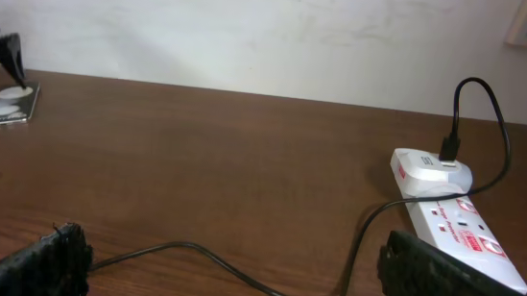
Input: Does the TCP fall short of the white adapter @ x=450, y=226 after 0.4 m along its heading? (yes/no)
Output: no
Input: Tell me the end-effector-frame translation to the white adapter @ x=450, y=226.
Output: right 0.206 m, down 0.141 m, forward 0.163 m
